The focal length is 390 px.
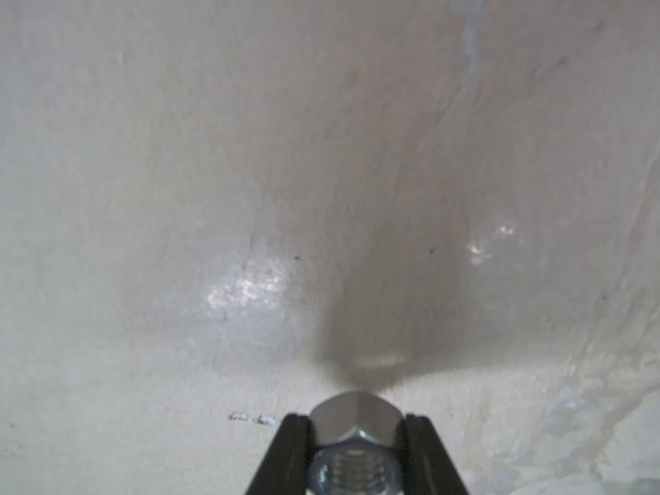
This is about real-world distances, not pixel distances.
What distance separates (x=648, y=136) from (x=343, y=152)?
7.0 cm

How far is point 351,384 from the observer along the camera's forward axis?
0.12m

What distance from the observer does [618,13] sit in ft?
0.24

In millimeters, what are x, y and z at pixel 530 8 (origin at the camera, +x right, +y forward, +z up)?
(42, 75, 46)

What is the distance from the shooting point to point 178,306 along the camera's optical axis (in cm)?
11.3

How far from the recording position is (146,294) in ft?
0.37

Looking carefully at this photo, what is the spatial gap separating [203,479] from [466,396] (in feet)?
0.30

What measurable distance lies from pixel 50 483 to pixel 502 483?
0.510 ft

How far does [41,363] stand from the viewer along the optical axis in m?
0.13

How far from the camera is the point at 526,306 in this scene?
0.10 meters

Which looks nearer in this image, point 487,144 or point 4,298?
point 487,144

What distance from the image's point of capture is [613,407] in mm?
111

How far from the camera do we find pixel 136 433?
0.440 ft

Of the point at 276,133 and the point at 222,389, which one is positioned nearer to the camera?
the point at 276,133

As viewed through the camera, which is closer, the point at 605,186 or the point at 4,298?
the point at 605,186

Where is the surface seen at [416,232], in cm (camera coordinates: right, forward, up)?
(2.2, 9.6, 0.4)

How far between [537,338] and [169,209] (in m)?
0.10

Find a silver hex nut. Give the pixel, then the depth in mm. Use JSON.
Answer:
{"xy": [351, 476], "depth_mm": 93}
